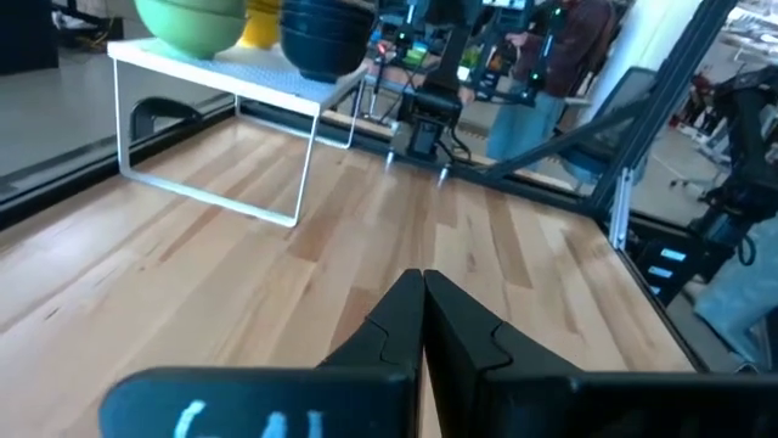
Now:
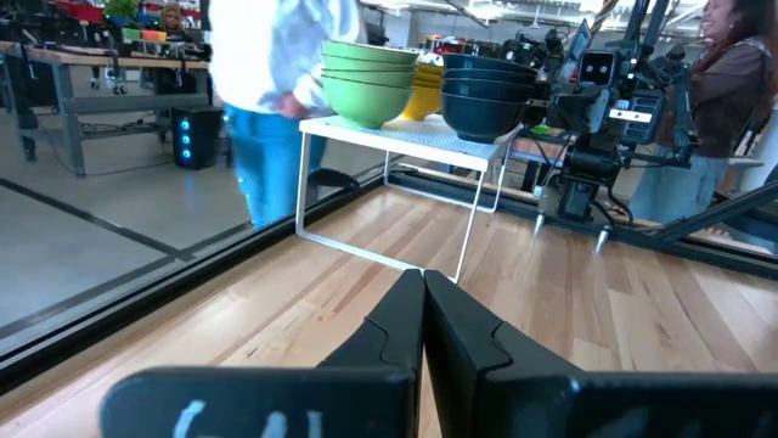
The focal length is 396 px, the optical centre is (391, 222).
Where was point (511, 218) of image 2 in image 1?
[364, 155]
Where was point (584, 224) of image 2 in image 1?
[429, 161]
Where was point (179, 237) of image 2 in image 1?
out of view
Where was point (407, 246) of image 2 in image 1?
[251, 186]
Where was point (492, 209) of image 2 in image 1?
[347, 145]
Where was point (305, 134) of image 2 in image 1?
[116, 60]
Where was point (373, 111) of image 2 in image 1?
[199, 40]
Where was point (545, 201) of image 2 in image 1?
[398, 138]
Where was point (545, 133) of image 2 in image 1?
[415, 63]
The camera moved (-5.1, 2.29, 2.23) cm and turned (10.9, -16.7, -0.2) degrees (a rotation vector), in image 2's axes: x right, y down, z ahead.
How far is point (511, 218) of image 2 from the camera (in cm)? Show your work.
Match in image 1: (364, 155)
Lens distortion: small
With the camera's turn undone = (364, 155) rotated by (-10.9, 16.7, 0.2) degrees = (481, 231)
Disparity in x = 481 - 511 = -30 px
Pixels from centre = 481 - 391 = 90 px
Depth = (focal length * move right - pixels from centre * move ahead) / disparity = (396 * (-5.1) - 90 * 2.23) / (-30) = (-2019.6 - 200.7) / (-30) = -2220.3 / (-30) = 74.0 cm
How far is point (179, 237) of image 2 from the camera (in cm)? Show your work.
Match in image 1: out of view, so can't triangulate
Estimated depth: about 223.8 cm
